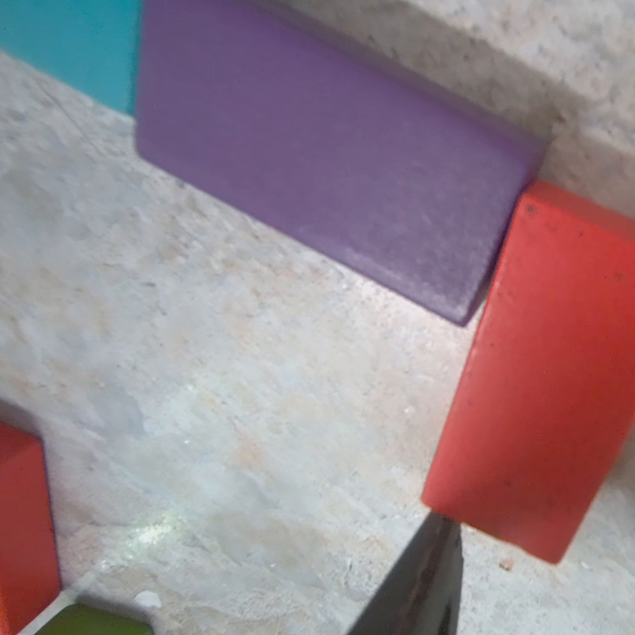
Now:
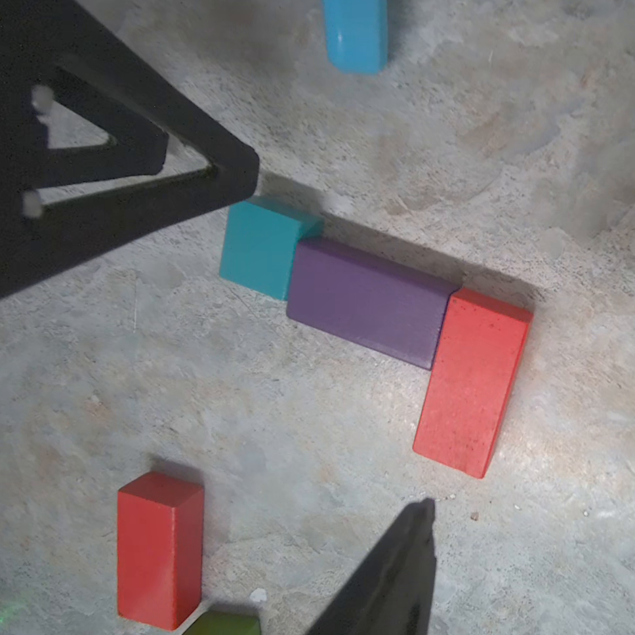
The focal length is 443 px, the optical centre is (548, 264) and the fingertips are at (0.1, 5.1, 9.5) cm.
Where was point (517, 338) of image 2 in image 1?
out of view
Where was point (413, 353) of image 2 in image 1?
[429, 284]
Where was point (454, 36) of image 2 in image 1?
out of view
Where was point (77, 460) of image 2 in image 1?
out of view
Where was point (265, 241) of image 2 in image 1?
out of view
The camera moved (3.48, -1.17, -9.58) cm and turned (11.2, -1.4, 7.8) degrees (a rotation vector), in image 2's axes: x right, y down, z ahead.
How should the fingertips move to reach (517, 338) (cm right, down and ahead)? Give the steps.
Same point in image 1: out of view, so can't triangulate
Depth by eye: about 15.7 cm
Right of the camera: about -1.1 cm
Down from the camera: about 2.4 cm
Offset = (right, down, depth) - fingertips = (-1.1, 2.4, 15.7) - (0.1, 5.1, 9.5) = (-1.2, -2.7, 6.2) cm
Between the fingers? no
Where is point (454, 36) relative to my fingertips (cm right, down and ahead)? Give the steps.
Same point in image 1: out of view, so can't triangulate
Depth by eye: about 16.2 cm
Right of the camera: about -3.5 cm
Down from the camera: about -7.8 cm
Offset = (right, down, depth) - fingertips = (-3.5, -7.8, 16.2) - (0.1, 5.1, 9.5) = (-3.6, -12.9, 6.7) cm
Between the fingers? no
